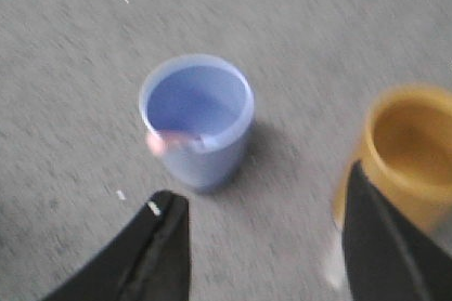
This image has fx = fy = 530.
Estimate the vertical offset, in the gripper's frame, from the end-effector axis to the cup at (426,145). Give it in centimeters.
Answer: down: 11.5
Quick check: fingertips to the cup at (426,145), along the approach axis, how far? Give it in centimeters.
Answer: 26.0
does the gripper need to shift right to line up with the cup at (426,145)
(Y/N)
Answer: Y
